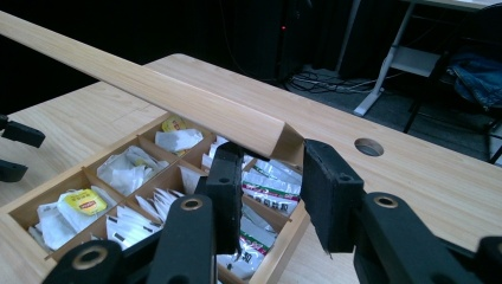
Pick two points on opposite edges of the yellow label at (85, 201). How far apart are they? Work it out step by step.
Actual span ≈ 2.5 cm
Edge pixels: (78, 211), (94, 191)
Span in the image = √((94 - 78)² + (211 - 191)²) = 26 px
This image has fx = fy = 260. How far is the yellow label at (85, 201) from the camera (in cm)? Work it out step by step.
Distance from the camera = focal length × actual span / span in the image = 260 × 2.5 / 26 = 25.0 cm
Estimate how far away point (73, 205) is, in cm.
24.2
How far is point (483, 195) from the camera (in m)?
0.37
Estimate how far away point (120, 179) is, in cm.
27.6
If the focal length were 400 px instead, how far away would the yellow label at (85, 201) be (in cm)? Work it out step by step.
Distance from the camera = focal length × actual span / span in the image = 400 × 2.5 / 26 = 38.5 cm
